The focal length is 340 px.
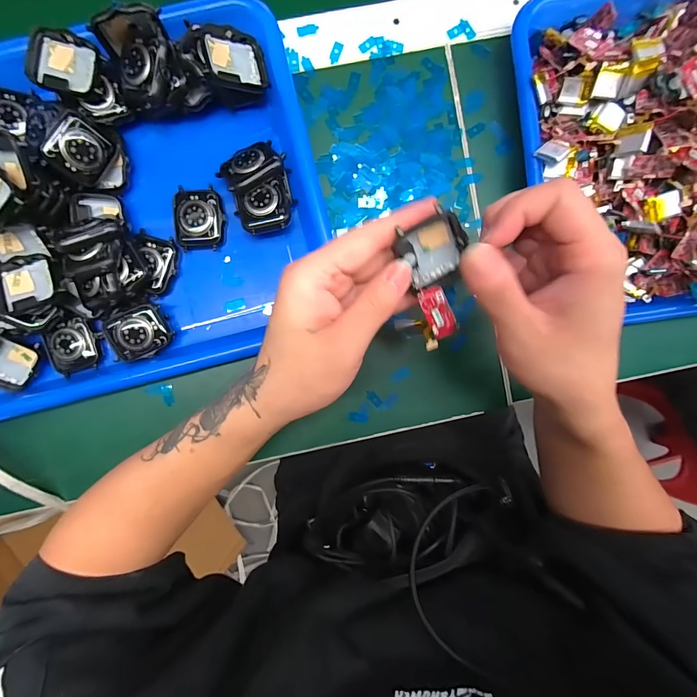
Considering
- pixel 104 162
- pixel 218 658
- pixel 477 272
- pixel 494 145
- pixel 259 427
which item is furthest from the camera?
pixel 494 145

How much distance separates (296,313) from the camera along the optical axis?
176 millimetres

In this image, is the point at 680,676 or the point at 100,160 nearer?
the point at 680,676

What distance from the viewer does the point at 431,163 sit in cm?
28.1

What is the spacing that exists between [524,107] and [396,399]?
0.24 metres

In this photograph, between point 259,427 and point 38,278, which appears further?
point 38,278

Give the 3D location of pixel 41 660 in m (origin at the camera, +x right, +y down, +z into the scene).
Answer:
(-0.178, 0.181, 0.199)

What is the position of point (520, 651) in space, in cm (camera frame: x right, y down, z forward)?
(12.6, 22.3, 25.3)

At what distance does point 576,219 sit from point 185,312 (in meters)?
0.27

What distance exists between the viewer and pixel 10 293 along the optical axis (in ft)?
0.81

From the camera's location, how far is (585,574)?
9.67 inches

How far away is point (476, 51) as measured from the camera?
280 mm

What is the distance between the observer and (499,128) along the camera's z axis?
0.28 metres

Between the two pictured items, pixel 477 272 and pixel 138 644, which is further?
pixel 138 644

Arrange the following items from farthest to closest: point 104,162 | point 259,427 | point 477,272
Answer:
point 104,162, point 259,427, point 477,272

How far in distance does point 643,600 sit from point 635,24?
1.285 ft

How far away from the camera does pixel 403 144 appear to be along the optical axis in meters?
0.28

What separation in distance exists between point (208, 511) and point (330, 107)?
95.5 cm

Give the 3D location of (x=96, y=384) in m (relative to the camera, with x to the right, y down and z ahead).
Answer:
(-0.199, 0.028, 0.271)

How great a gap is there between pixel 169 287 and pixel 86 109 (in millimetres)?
132

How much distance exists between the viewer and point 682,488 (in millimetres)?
700

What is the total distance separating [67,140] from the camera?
0.24 metres

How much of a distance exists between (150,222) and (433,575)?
0.40m
